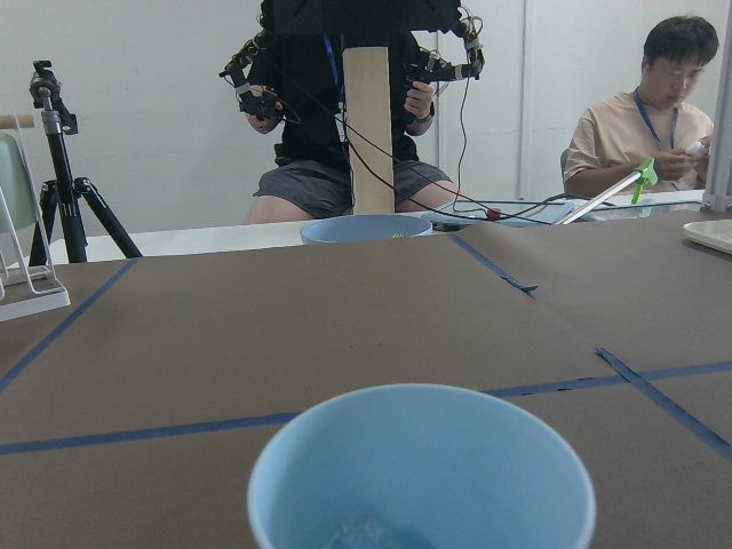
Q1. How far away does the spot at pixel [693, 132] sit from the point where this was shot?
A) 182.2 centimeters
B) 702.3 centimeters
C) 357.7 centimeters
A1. A)

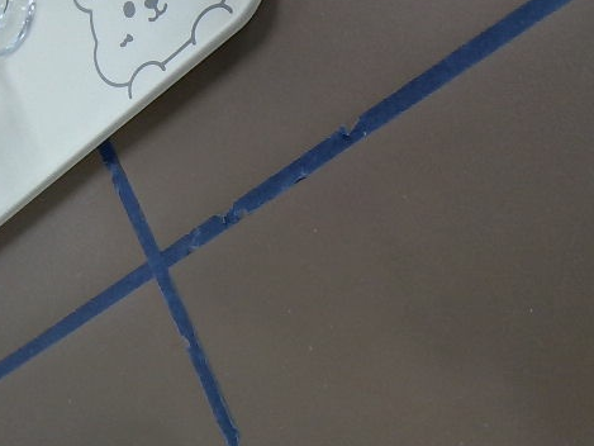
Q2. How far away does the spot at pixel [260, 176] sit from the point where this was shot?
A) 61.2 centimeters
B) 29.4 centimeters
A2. B)

